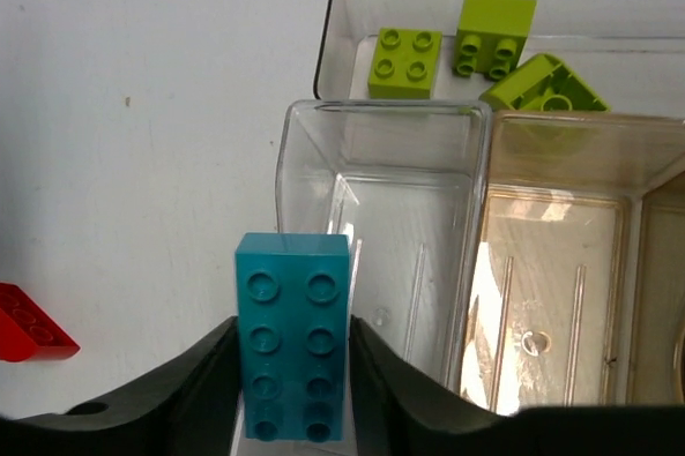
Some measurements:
Input: When the yellow-green lego near (406, 52) is moved over to the blue lego near (290, 276), does it end up farther from the camera or closer to it?
Output: closer
Input: Gripper needs to line up with the yellow-green lego near (406, 52). Right or left?
Output: right
Input: The dark green lego near (544, 86) is fixed in place; which horizontal direction should the blue lego near (290, 276) be shifted to reach it?
Output: right
Input: In the image, does the blue lego near (290, 276) appear up or down from the yellow-green lego near (406, 52)?
Output: down
Input: to bring the dark green lego near (544, 86) to the blue lego near (290, 276), closer to camera or farther from camera?
Output: closer
Input: To put the blue lego near (290, 276) at the dark green lego near (544, 86), which way in the frame must it move? Answer with up or down.
Output: up
